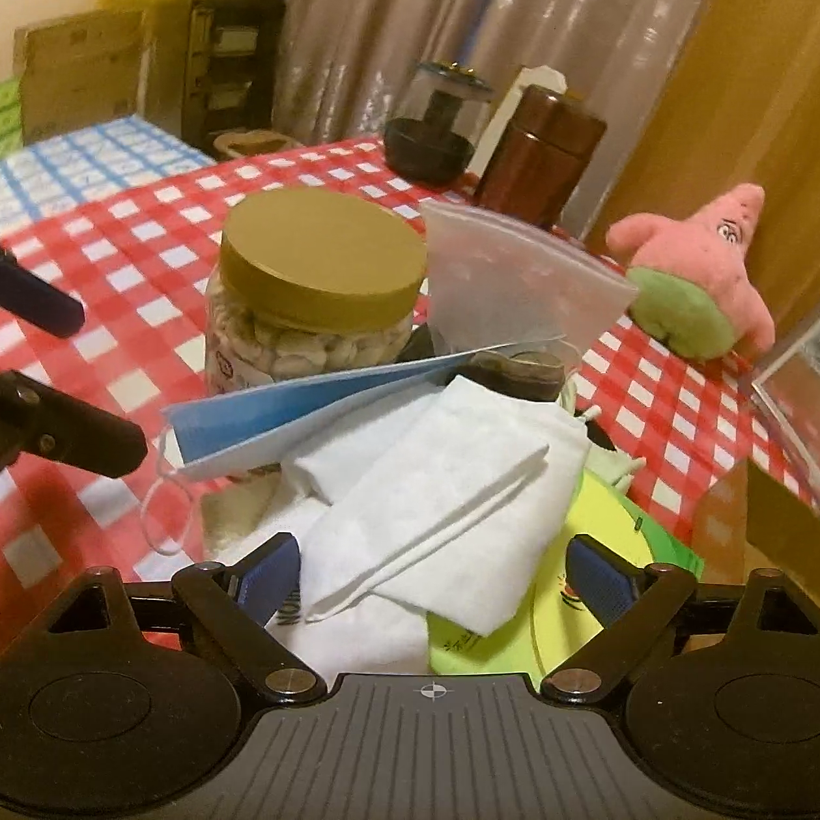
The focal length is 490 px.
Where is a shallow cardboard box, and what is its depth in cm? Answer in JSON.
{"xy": [743, 544], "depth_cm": 24.6}
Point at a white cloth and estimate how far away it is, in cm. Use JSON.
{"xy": [453, 468], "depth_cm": 15.8}
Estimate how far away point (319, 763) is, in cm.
4.5
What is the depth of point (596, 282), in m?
0.189
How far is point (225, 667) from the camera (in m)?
0.066
